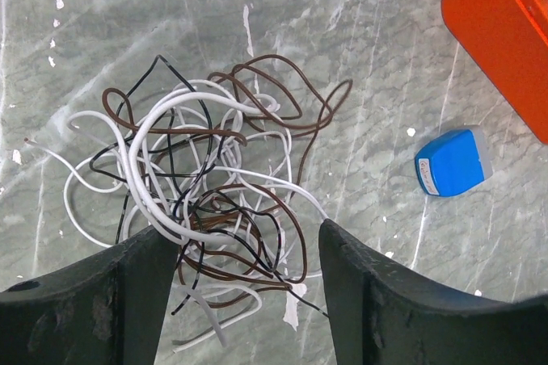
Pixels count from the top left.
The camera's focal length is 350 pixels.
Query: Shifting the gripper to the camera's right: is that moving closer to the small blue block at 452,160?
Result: Yes
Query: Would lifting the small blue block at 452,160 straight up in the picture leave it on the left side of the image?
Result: No
